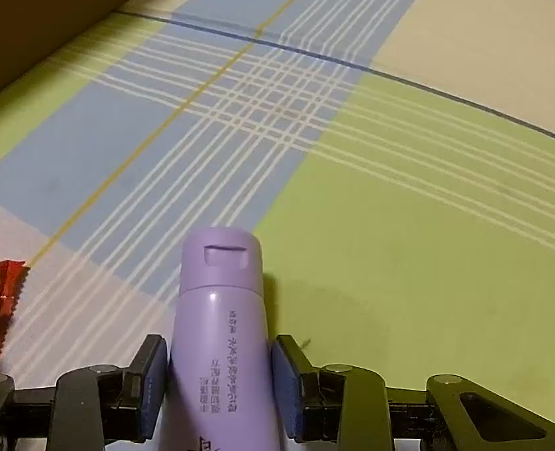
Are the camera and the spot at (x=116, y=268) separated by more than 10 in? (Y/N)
N
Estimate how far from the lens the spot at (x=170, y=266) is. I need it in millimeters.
about 196 mm
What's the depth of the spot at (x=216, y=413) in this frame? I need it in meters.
about 0.117 m
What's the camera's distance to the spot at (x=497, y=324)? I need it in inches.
about 6.9 in
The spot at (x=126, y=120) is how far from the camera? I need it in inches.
about 9.9 in
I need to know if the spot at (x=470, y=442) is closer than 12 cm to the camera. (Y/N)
Y
